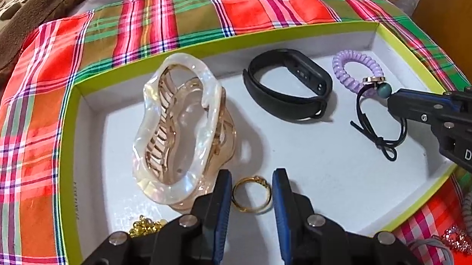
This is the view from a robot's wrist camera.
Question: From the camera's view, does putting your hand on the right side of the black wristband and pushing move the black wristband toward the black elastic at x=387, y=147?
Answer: No.

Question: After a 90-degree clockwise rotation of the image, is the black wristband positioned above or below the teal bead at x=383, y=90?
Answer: Above.

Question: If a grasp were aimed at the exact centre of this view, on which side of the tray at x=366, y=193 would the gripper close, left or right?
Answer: Left.

